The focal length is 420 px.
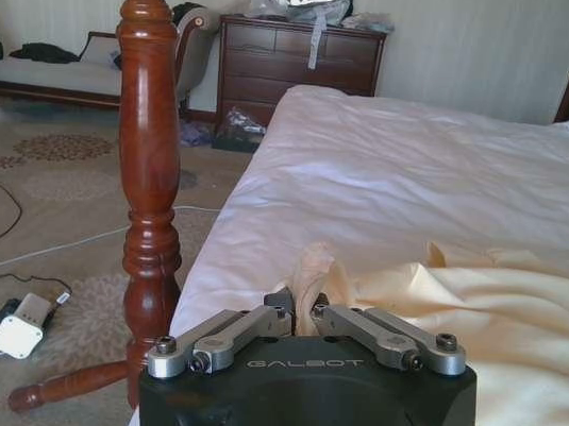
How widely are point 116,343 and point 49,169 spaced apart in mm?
1481

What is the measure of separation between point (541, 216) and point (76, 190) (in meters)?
1.984

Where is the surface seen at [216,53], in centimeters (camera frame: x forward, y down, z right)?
(340.9, -131.8, -56.3)

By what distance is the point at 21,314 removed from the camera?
105.5 cm

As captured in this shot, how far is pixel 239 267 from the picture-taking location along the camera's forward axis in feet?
1.362

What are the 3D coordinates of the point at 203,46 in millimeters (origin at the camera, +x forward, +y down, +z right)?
(3026, -1227, -594)

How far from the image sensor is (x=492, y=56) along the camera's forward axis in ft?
11.045

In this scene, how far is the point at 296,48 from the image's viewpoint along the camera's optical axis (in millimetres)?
2970

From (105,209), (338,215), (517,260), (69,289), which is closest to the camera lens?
(517,260)

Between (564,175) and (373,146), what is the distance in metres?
0.399

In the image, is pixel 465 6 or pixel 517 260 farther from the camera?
pixel 465 6

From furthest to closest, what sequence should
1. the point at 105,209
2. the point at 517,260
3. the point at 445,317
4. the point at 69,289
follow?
the point at 105,209 > the point at 69,289 > the point at 517,260 > the point at 445,317

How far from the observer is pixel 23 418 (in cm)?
91.8

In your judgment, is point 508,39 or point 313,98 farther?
point 508,39

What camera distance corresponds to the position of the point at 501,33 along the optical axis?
3297 millimetres

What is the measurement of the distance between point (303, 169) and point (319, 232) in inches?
9.42

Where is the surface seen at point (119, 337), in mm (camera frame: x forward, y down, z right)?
(1178, 354, -469)

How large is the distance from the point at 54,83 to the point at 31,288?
7.040ft

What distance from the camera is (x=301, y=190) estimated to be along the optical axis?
650 mm

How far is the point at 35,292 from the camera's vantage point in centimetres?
129.6

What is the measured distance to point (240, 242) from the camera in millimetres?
464

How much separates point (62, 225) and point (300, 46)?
6.741 ft

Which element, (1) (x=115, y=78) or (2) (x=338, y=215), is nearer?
(2) (x=338, y=215)
